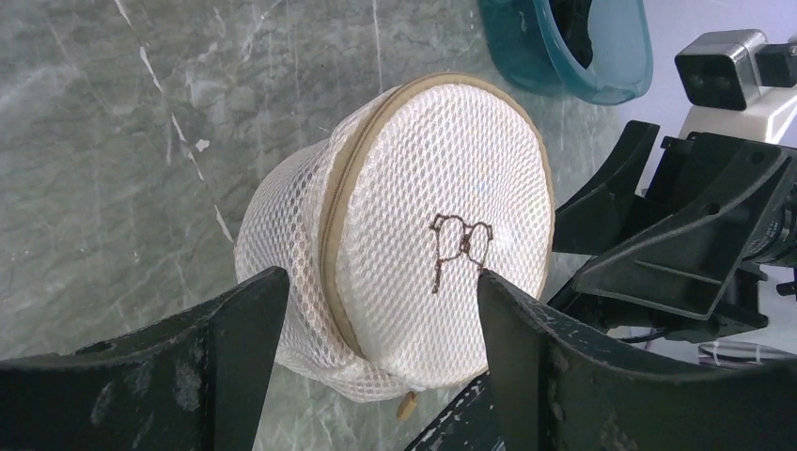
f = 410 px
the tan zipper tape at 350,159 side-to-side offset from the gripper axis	Left by 1.3 centimetres
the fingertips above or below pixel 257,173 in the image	Below
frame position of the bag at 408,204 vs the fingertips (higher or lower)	Higher
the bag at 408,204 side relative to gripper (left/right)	Right
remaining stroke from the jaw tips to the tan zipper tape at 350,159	4.1 centimetres
